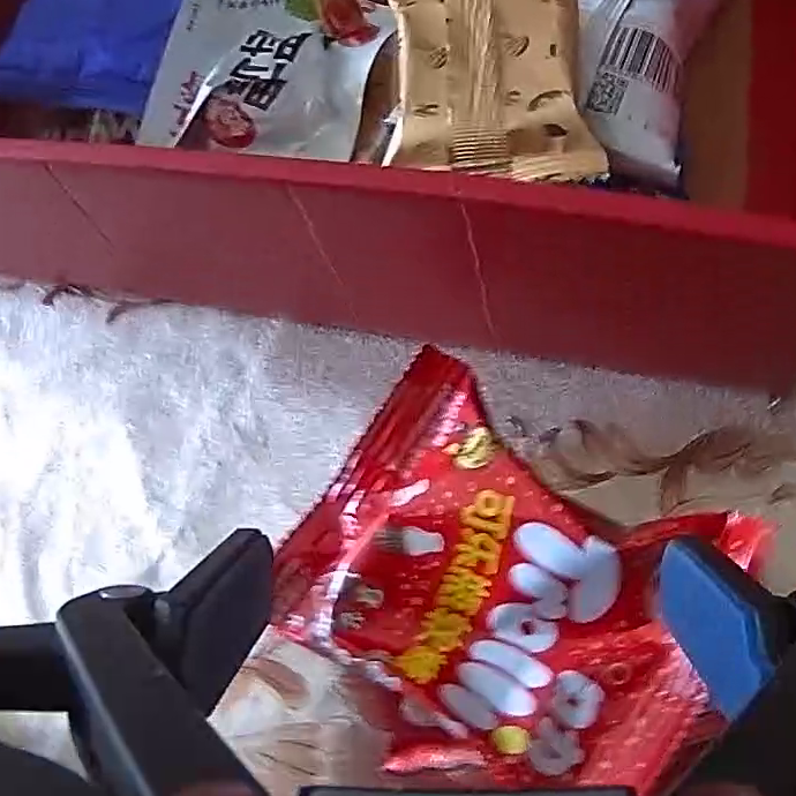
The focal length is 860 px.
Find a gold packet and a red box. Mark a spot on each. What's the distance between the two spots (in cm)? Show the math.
Gold packet: at (487, 24), depth ≈ 20.0 cm
Red box: at (743, 284), depth ≈ 16.1 cm
Gap across the image ≈ 8.2 cm
Depth gap = 20.0 - 16.1 = 3.9 cm
Distance = √(gap across the image² + depth gap²) = √(8.2² + 3.9²) = 9.1 cm
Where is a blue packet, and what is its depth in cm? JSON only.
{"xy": [89, 35], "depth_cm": 22.8}
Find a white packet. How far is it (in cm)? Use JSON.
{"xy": [282, 29], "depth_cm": 22.4}
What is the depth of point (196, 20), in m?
0.22
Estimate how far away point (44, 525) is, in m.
0.21
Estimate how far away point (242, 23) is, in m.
0.22
